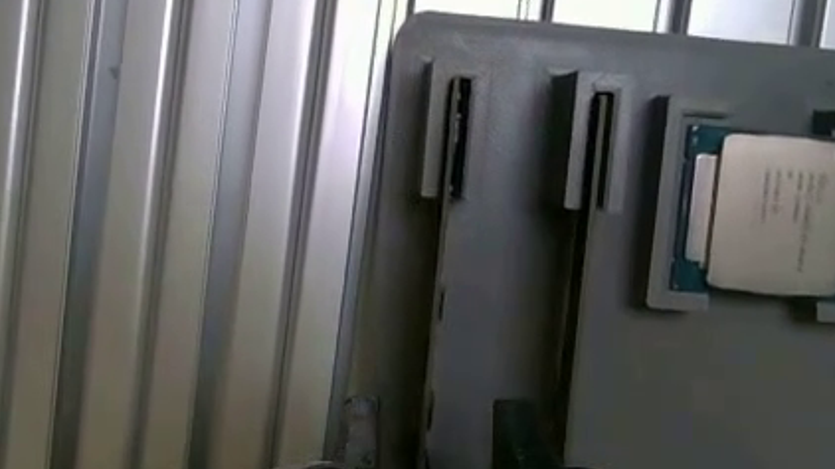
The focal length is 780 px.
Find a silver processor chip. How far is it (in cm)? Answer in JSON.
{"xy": [782, 218], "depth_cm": 20.5}
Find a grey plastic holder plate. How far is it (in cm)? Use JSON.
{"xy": [752, 392], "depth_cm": 22.2}
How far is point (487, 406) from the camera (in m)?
0.220
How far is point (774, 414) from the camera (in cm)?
22.2
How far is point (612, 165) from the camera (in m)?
0.194
